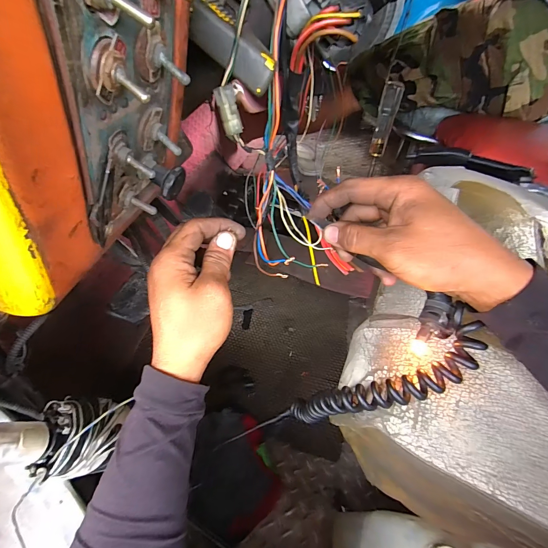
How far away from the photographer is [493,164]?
1.918 feet

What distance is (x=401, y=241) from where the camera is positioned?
8.55 inches

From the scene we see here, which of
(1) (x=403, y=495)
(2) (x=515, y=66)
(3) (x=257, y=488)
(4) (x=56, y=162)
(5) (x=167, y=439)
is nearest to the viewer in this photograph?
(4) (x=56, y=162)

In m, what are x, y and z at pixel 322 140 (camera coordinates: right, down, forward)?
(0.225, -0.622, 1.446)

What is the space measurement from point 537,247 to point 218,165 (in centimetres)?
85.8

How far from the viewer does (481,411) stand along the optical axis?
0.250 m

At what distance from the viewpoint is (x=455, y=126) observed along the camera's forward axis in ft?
2.403

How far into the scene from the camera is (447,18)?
26.37 inches

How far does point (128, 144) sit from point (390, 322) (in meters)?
0.277

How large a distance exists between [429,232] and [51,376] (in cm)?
66.9

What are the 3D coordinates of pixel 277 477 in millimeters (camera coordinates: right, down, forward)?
(5, 322, 492)

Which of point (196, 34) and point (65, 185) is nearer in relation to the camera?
point (65, 185)

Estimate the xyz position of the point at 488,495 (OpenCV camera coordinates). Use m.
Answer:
(0.157, 0.163, 0.228)

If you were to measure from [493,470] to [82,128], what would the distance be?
34.4 centimetres

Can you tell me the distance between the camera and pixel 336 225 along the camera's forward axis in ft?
0.873

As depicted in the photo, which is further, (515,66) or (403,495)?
(515,66)

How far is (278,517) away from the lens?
46.4 centimetres

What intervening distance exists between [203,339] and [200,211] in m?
0.459

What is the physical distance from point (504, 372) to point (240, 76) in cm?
33.2

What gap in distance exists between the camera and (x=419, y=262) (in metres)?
0.217

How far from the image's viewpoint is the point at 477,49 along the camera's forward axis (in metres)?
0.646

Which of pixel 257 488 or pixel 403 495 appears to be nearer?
pixel 403 495

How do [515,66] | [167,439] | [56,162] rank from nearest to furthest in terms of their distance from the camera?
[56,162] → [167,439] → [515,66]
